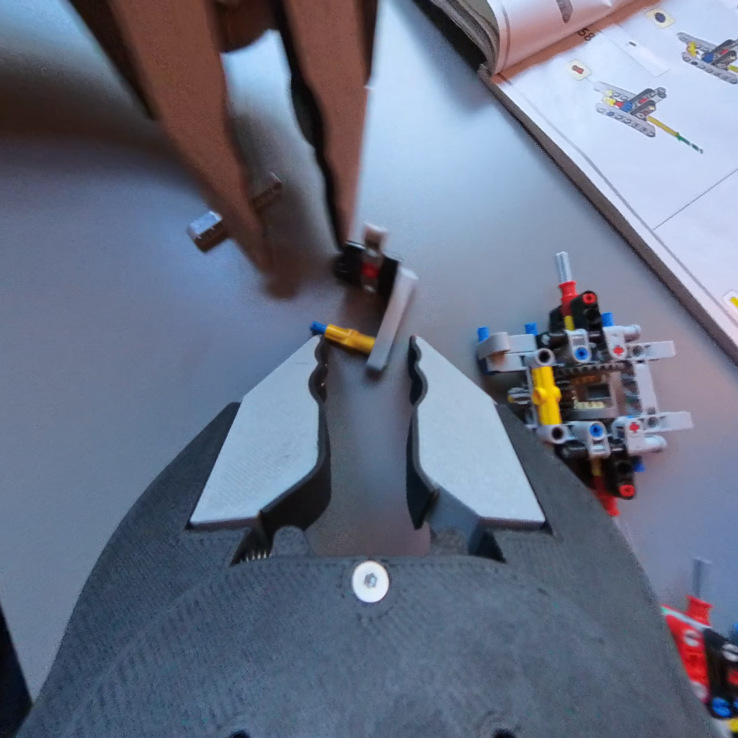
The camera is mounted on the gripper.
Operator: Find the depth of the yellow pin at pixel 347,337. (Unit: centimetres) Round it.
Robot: The yellow pin at pixel 347,337 sits about 15 centimetres away.
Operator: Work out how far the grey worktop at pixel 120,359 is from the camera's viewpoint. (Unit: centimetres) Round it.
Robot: About 15 centimetres.
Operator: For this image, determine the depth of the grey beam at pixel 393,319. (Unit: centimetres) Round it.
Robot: Approximately 15 centimetres.
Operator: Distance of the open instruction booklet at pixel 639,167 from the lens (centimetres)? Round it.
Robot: It's about 18 centimetres away.
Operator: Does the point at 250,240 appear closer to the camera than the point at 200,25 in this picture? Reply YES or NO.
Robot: NO.
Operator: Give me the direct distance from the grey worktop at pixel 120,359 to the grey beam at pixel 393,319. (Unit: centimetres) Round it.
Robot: Close to 13 centimetres.
